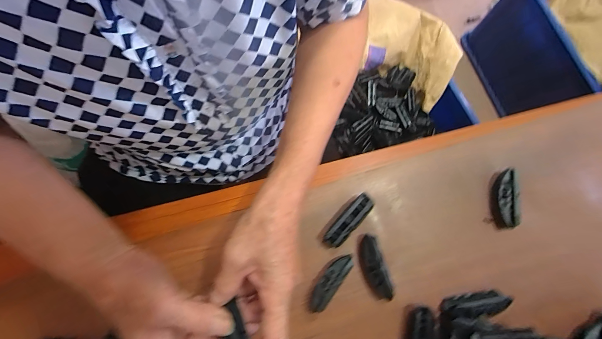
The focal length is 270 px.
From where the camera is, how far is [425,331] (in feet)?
0.922

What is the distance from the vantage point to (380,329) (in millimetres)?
295

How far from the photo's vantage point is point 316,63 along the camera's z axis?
0.901 feet

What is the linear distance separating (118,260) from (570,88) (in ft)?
3.664

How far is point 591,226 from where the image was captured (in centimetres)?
33.0

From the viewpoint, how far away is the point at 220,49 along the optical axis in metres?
0.232

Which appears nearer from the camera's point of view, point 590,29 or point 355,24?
point 355,24

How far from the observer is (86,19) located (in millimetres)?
170

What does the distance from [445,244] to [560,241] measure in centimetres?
14.5

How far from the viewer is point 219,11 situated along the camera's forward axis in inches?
7.92

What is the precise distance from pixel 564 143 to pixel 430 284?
0.856 ft

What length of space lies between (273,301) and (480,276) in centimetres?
26.3

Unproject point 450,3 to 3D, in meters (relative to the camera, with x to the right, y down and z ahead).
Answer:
(0.655, -0.728, 1.165)

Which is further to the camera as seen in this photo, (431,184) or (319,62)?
(431,184)

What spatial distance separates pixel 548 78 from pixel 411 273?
0.894 m

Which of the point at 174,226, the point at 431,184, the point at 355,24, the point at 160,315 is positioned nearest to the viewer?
the point at 160,315

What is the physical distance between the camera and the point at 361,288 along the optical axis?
307mm

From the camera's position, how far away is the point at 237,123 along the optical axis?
1.077 ft

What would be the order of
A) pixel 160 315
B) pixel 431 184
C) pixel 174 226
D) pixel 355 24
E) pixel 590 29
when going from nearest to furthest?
1. pixel 160 315
2. pixel 355 24
3. pixel 174 226
4. pixel 431 184
5. pixel 590 29

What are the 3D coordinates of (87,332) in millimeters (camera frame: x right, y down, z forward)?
(-223, 170, 277)

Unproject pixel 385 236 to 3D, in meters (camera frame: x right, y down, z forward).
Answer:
(0.105, 0.083, 0.328)

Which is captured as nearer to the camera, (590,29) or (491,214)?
(491,214)

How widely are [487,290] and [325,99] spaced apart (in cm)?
29.1
